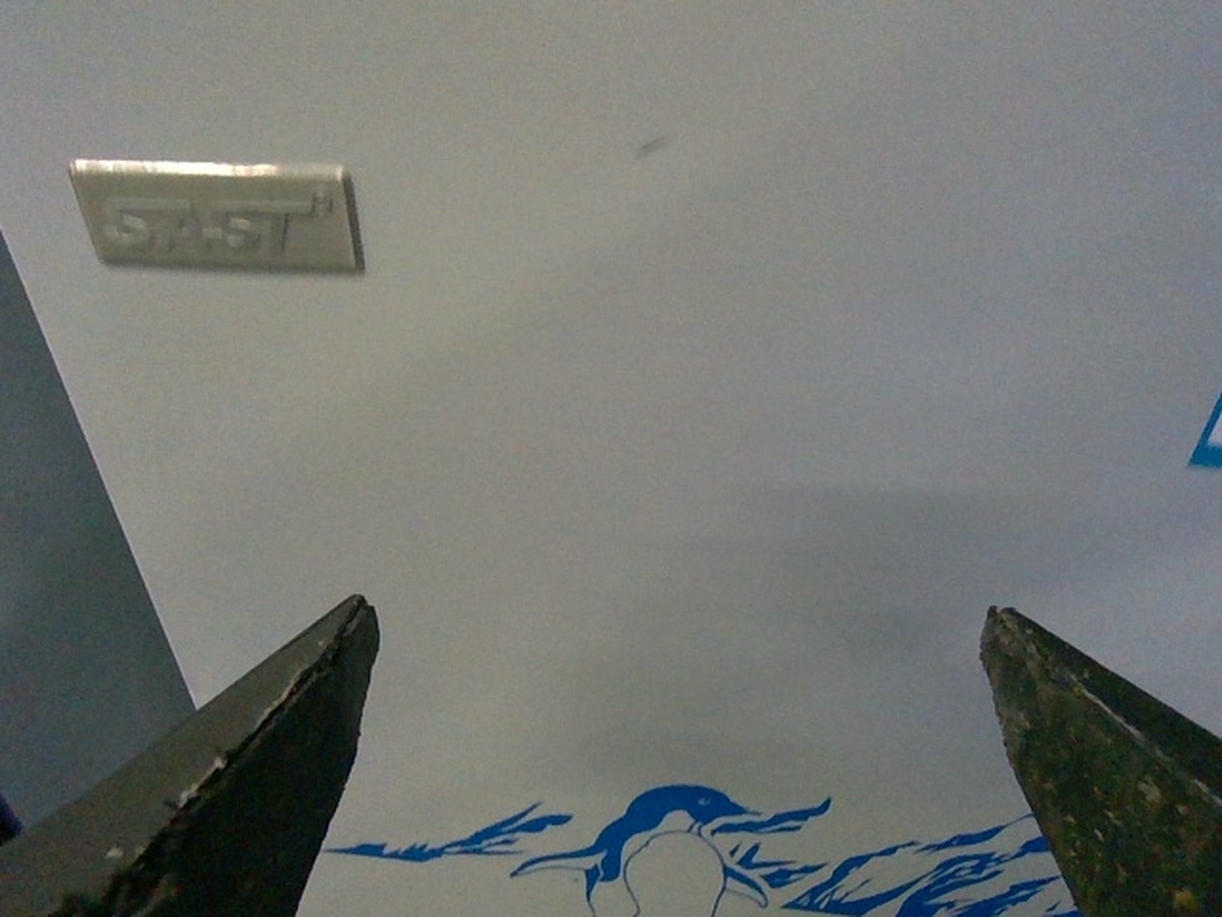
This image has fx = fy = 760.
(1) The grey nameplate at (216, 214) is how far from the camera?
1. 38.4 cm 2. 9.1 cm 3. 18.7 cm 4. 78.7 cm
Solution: 3
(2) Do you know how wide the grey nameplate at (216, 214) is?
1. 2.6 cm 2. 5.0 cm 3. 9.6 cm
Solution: 1
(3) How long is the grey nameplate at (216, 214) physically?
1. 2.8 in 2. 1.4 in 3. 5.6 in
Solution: 1
